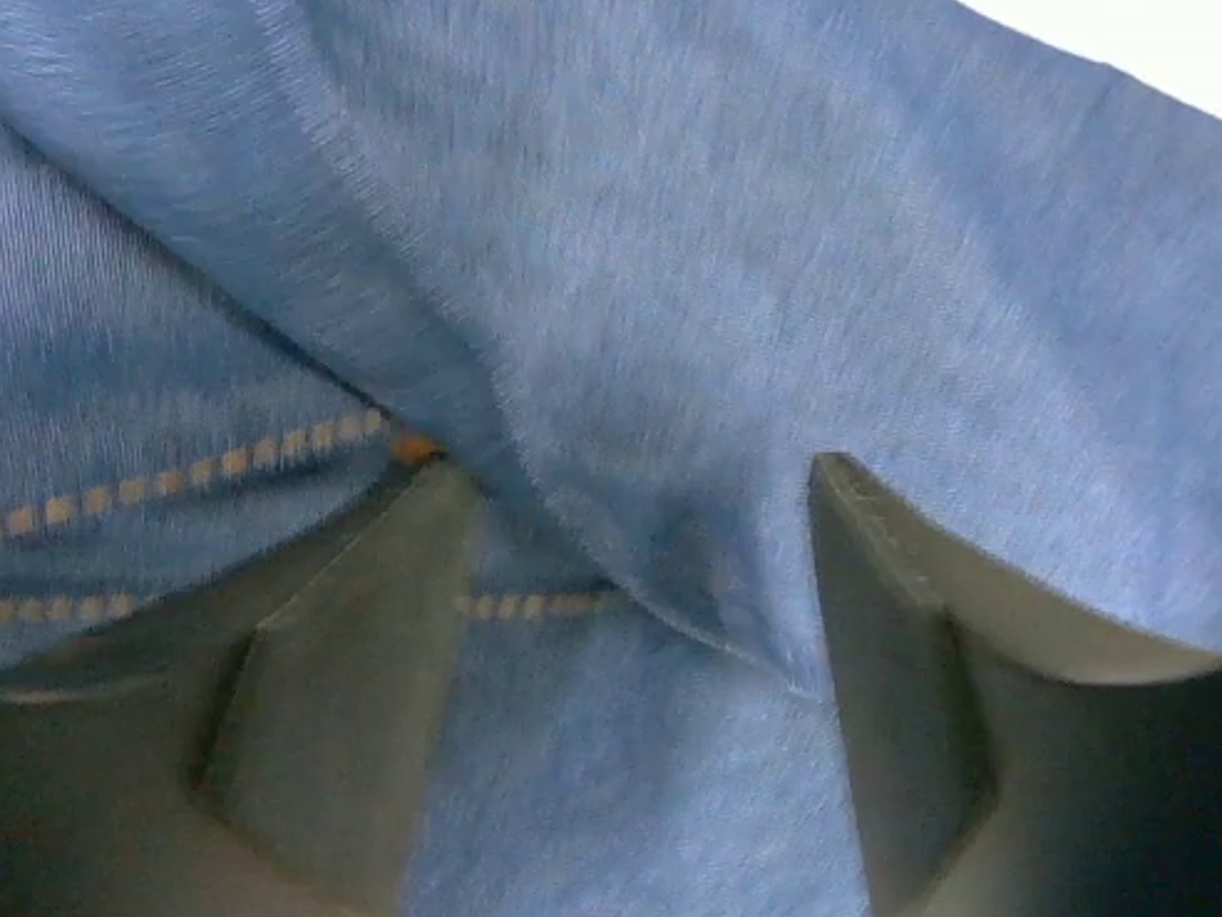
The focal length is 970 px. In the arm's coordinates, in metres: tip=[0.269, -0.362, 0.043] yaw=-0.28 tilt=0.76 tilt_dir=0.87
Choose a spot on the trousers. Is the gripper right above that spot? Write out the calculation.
Trousers: pixel (619, 205)
Where the gripper would land: (636, 473)
Error right in the image ≈ 0.001 m
Error up in the image ≈ 0.040 m
Image right, in the arm's axes = (cos(yaw), sin(yaw)) = (cos(-0.28), sin(-0.28)) = (0.961, -0.276)
Image up, in the arm's axes = (-sin(yaw), cos(yaw)) = (0.276, 0.961)
Move = error right × image right + error up × image up = 0.001 × (0.961, -0.276) + 0.040 × (0.276, 0.961) = (0.012, 0.038) m
Target = tip + move = (0.269, -0.362) + (0.012, 0.038) = (0.281, -0.324) m
Length of the move = √(0.012² + 0.038²) = 0.040 m
Lined up (within 0.02 m)? 0.040 ≥ 0.02, so no
